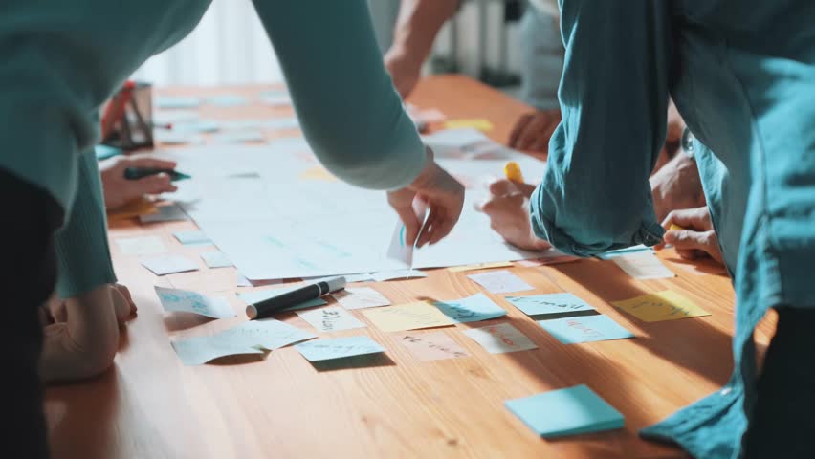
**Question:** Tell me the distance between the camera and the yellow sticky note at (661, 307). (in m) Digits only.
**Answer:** 1.44

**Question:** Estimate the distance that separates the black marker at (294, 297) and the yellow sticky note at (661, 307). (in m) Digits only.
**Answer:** 0.37

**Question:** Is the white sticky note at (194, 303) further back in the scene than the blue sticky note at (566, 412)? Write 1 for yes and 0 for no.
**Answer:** 1

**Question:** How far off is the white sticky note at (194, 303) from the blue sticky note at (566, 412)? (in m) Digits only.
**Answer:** 0.41

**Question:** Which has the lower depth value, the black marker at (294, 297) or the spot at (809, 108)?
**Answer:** spot at (809, 108)

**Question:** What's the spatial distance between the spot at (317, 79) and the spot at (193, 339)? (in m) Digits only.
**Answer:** 0.32

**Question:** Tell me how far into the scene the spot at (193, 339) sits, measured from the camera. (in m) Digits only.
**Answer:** 1.34

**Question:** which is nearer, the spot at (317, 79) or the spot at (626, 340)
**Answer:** spot at (317, 79)

